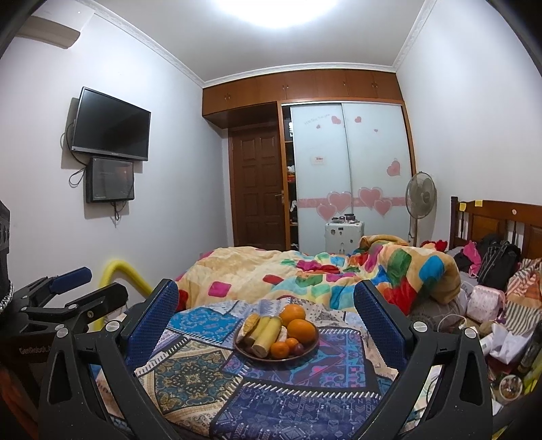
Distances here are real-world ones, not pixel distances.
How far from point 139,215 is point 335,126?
215.2 centimetres

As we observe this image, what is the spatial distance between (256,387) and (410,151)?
100.12 inches

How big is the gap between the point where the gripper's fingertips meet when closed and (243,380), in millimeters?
306

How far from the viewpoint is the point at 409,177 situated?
6.231 ft

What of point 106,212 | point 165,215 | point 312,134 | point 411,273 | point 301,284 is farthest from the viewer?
point 312,134

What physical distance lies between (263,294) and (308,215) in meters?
1.607

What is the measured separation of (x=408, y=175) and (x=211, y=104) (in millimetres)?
2554

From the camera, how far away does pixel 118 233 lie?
1244 millimetres

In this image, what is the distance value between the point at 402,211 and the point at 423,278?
5.759 ft

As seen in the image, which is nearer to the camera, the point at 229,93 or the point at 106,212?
the point at 106,212

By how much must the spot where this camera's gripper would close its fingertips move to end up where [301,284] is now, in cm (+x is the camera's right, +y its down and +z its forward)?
(15.2, 21.2, 71.6)

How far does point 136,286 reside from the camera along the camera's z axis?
1.351 metres

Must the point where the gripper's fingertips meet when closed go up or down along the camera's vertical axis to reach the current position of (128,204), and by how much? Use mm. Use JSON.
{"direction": "up", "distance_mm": 191}

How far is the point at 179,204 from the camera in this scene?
2024 millimetres

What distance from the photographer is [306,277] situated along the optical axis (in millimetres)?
929

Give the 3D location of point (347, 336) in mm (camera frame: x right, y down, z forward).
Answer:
(192, 259, 411)

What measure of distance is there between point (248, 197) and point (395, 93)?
249.9 centimetres

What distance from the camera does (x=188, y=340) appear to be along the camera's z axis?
1.421ft

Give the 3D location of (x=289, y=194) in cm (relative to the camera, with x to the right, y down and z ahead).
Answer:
(28.1, -34.2, 234.9)

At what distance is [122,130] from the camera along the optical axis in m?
1.132

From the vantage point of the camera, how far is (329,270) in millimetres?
1086

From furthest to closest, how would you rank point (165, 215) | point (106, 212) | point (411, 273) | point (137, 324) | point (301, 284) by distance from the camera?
1. point (165, 215)
2. point (106, 212)
3. point (301, 284)
4. point (411, 273)
5. point (137, 324)

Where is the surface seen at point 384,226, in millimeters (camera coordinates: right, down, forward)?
(1316, 17, 2028)

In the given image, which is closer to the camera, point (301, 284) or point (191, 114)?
point (301, 284)

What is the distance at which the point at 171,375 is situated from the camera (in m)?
0.298

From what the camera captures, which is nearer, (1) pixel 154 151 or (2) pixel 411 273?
(2) pixel 411 273

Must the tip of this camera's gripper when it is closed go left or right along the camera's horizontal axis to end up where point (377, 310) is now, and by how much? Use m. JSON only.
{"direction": "right", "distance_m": 0.052}
